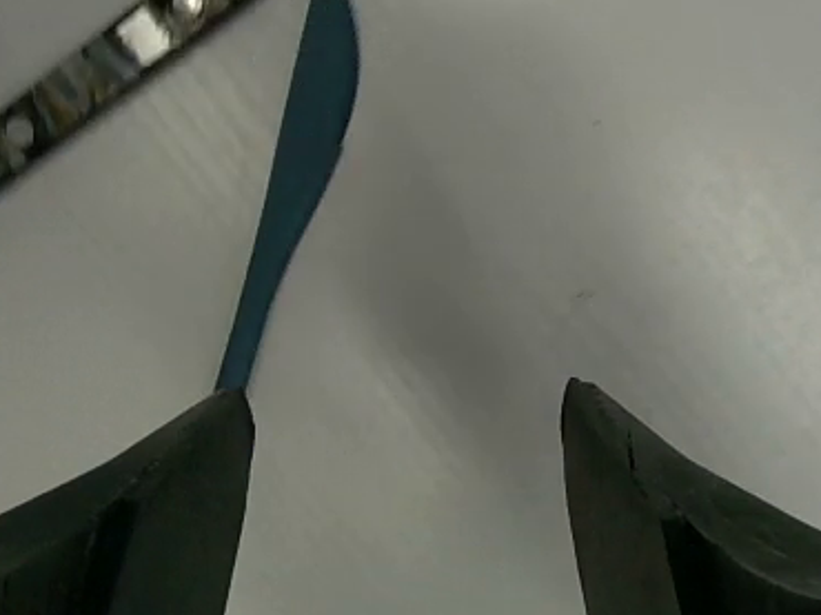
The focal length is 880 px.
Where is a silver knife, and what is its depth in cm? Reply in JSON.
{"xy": [167, 14], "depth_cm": 18.4}
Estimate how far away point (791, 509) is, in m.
0.213
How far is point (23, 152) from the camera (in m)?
0.193
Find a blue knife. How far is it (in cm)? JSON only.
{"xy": [291, 169], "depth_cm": 19.3}
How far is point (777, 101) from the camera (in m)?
0.185
